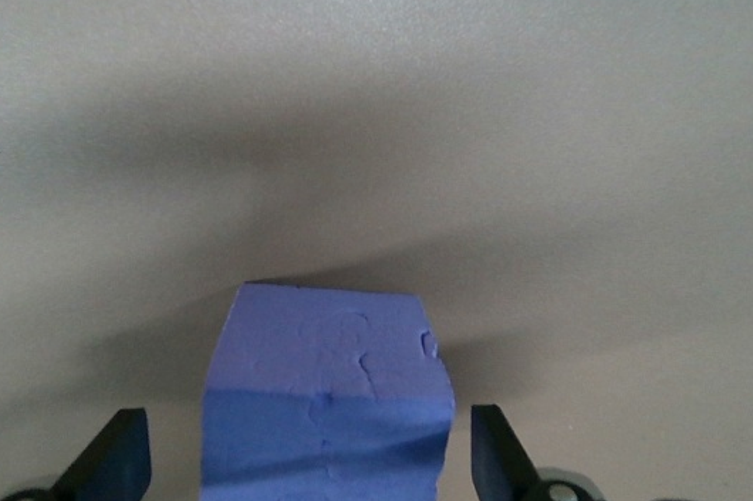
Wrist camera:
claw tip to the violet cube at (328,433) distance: 3 cm
